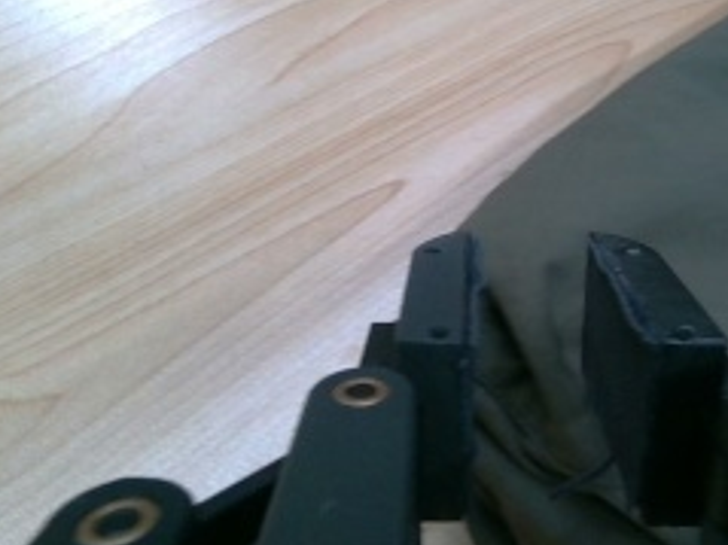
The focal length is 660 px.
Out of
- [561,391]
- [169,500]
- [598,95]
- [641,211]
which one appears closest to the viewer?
[169,500]

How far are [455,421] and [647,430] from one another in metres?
0.022

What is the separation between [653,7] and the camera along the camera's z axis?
0.222 meters

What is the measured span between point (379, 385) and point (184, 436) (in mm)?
86

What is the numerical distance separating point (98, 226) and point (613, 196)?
126mm

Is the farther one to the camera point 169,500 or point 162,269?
point 162,269

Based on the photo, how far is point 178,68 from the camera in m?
0.194

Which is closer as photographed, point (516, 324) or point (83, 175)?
point (516, 324)

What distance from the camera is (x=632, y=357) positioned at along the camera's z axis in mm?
76

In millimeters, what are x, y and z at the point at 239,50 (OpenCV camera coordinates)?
(-35, -65, 198)

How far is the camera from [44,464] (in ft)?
0.474

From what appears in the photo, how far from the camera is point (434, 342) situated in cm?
7.6

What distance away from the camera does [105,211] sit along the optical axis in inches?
6.76

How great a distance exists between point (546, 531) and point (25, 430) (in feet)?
0.347

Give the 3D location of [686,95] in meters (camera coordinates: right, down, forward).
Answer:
(0.094, -0.052, 0.179)

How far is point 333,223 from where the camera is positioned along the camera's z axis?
174 mm

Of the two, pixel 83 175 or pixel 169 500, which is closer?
pixel 169 500

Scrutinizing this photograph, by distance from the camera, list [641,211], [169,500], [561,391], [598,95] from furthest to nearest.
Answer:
[598,95]
[641,211]
[561,391]
[169,500]

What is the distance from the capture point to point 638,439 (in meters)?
0.074

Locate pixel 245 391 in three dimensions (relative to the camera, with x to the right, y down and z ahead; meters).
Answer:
(-0.025, 0.026, 0.153)

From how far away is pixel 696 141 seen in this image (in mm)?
171

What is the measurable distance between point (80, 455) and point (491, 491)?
84mm

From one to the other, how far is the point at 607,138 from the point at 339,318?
8.5cm
